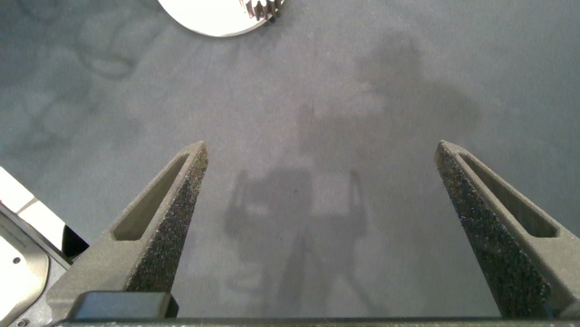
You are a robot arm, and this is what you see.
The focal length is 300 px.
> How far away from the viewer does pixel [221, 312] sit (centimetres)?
28.1 cm
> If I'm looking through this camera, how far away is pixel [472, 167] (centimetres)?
10.7 cm
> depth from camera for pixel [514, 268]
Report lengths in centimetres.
7.9 cm
